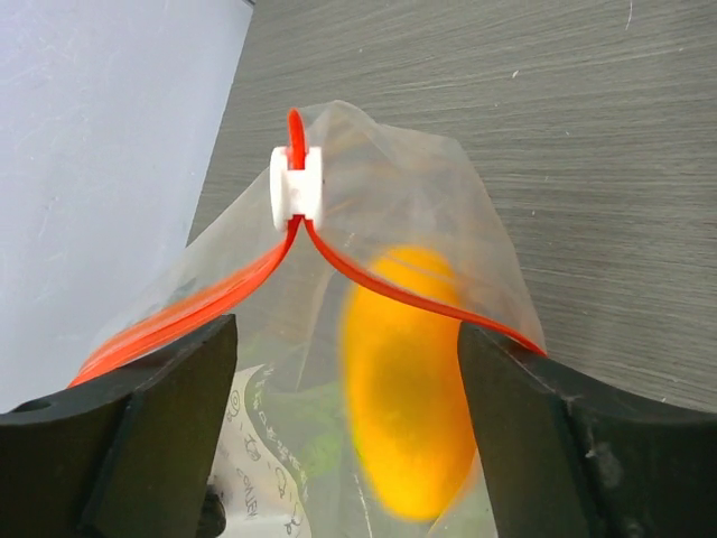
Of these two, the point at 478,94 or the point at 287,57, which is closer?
the point at 478,94

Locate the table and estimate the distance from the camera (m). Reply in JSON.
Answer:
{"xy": [583, 135], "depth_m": 0.317}

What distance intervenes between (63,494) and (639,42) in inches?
15.49

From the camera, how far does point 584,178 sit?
31.0cm

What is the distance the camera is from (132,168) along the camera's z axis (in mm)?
662

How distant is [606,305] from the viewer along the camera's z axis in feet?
0.934

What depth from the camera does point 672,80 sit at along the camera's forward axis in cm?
28.6

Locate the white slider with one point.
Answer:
(297, 185)

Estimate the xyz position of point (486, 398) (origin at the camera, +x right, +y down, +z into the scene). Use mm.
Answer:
(37, 34, 120)

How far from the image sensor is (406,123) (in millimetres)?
430

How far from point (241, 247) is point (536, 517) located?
0.529m

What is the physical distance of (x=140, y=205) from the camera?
678mm

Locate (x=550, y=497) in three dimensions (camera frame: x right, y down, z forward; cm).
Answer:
(3.7, 4.2, 8.2)

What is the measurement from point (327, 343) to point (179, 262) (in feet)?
1.161

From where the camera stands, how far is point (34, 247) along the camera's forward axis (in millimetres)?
585

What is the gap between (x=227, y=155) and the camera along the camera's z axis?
641mm

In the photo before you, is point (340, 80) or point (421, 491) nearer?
point (421, 491)

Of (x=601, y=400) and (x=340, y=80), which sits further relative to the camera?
(x=340, y=80)

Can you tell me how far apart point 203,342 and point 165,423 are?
2.8 centimetres
